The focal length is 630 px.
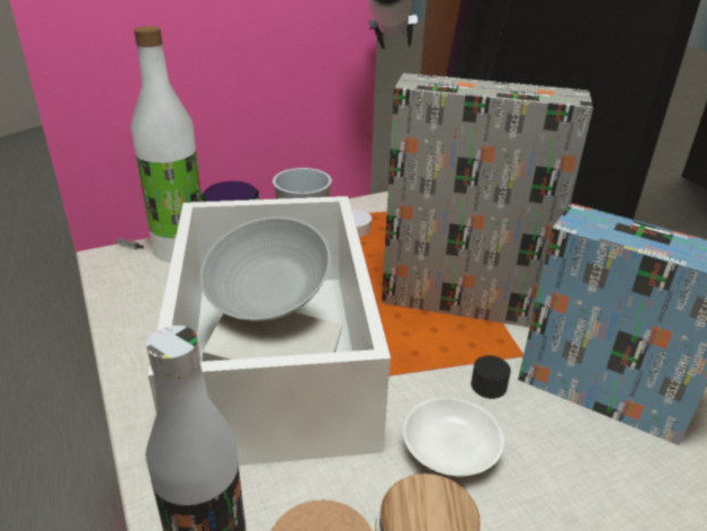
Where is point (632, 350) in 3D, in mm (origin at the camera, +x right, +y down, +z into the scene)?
(264, 80, 594)

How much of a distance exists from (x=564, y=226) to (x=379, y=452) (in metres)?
0.275

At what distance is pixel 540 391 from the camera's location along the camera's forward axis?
26.50 inches

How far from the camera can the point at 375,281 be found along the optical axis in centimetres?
83.8

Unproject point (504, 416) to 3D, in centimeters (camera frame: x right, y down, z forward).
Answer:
(15.5, 15.5, 64.2)

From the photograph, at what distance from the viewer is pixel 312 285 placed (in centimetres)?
66.2

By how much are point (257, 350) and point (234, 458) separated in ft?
0.656

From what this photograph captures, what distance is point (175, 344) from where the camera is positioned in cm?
37.5

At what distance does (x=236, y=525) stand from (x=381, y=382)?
166mm

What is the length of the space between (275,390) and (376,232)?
1.474 feet

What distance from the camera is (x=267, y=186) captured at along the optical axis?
4.235 ft

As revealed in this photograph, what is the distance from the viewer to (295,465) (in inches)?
23.05

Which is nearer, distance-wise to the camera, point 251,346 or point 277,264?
point 251,346

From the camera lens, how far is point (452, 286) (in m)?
0.757

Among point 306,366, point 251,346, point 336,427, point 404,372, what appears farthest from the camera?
point 404,372

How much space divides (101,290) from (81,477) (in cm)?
89.2

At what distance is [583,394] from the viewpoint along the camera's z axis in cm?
64.7

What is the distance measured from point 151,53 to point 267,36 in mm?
440

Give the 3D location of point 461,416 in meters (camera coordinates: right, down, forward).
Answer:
(0.108, 0.152, 0.629)

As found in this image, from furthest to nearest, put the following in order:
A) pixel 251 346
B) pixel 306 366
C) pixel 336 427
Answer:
1. pixel 251 346
2. pixel 336 427
3. pixel 306 366

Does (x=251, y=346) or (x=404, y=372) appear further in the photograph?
(x=404, y=372)

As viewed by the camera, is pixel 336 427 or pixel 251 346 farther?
pixel 251 346

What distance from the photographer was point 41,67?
3.296 ft
